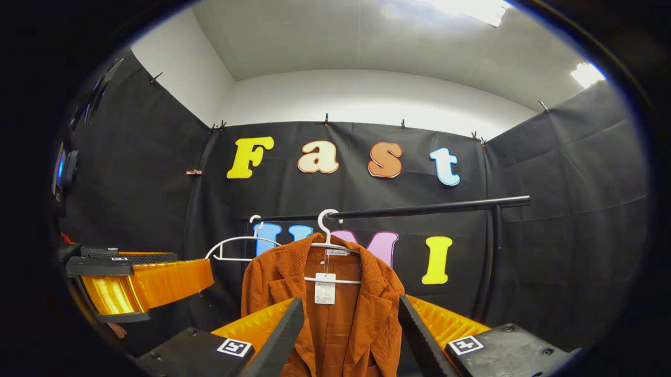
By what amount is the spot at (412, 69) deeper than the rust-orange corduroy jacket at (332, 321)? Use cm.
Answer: About 149.4 cm
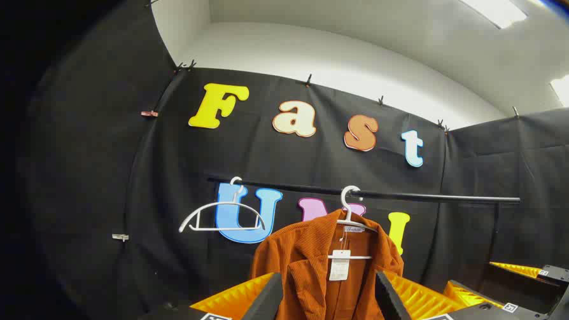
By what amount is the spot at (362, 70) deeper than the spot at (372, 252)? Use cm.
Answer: About 129.0 cm
